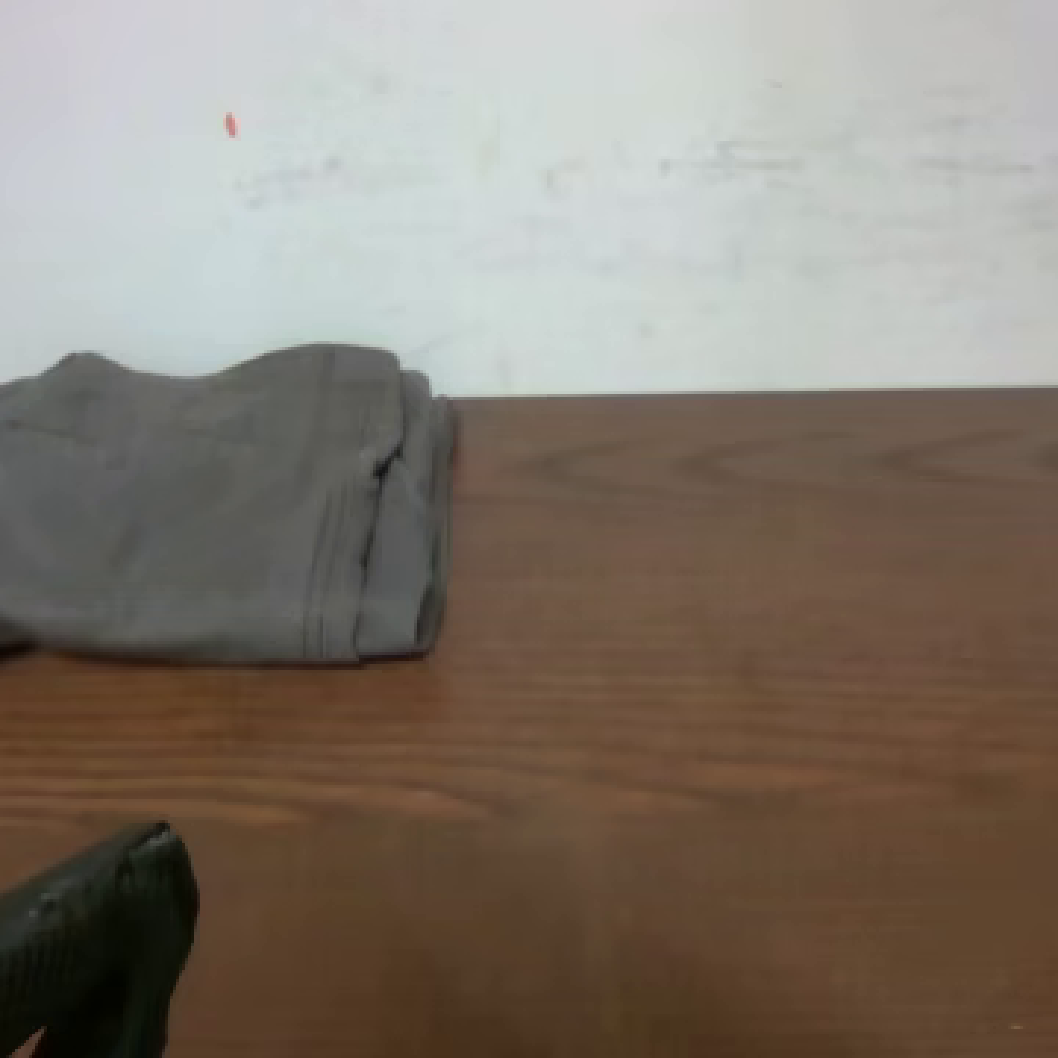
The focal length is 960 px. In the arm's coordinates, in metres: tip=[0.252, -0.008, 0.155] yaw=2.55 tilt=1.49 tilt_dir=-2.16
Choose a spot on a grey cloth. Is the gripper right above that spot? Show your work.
Grey cloth: at (116, 512)
Spot straight below the gripper: below the picture
Error right in the picture ≈ -0.233 m
Error up in the picture ≈ 0.300 m
Picture right, in the arm's axes = (cos(yaw), sin(yaw)) = (cos(2.55), sin(2.55)) = (-0.830, 0.558)
Picture up, in the arm's axes = (-sin(yaw), cos(yaw)) = (-0.558, -0.830)
Move = error right × picture right + error up × picture up = -0.233 × (-0.830, 0.558) + 0.300 × (-0.558, -0.830) = (0.026, -0.379) m
Target = tip + move = (0.252, -0.008) + (0.026, -0.379) = (0.278, -0.387) m
Distance to move = √(0.026² + (-0.379)²) = 0.380 m
Lined up (within 0.02 m)? 0.380 ≥ 0.02, so no
